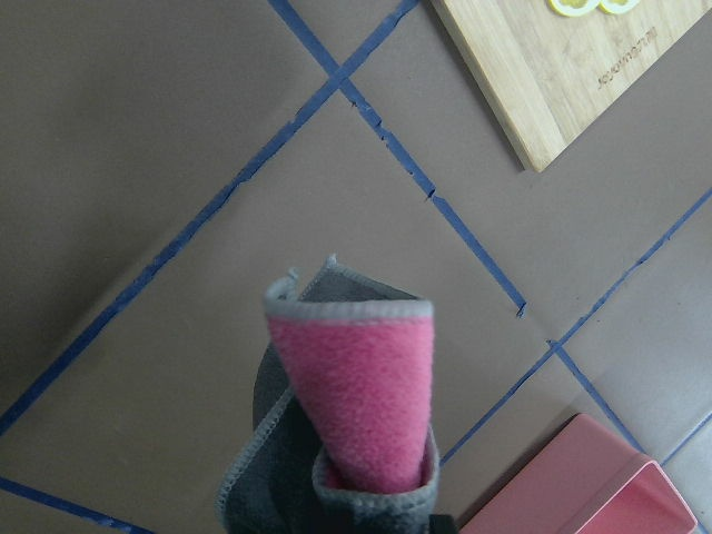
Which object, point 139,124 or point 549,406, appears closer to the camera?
point 139,124

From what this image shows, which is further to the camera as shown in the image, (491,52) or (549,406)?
(549,406)

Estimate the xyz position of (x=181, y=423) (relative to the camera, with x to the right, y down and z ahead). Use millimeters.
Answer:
(-146, 129, 434)

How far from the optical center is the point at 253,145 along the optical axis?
364 millimetres

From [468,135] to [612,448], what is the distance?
41.4 centimetres

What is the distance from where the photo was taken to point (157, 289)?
38.0 centimetres

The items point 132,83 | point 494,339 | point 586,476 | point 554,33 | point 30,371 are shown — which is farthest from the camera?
point 586,476

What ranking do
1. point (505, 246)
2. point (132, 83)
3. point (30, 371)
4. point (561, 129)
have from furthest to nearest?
point (505, 246)
point (561, 129)
point (30, 371)
point (132, 83)

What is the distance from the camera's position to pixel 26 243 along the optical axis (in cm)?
33.3

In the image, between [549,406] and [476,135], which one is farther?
[549,406]

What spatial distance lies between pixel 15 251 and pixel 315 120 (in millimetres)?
217

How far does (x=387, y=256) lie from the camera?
17.57 inches

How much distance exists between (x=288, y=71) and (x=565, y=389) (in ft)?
1.607

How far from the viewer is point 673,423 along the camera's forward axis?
0.765m

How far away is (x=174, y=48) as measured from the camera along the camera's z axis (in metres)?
0.321

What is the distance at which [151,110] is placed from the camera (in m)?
0.331

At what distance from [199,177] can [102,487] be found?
0.902 feet

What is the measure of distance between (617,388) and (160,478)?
0.554 m

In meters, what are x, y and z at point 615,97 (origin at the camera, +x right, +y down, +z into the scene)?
(0.228, -0.152, 0.454)

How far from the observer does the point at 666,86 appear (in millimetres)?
491

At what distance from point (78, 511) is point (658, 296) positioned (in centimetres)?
64.6

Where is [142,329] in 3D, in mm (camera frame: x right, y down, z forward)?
(-160, 45, 387)

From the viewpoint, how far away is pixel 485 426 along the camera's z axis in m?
0.593
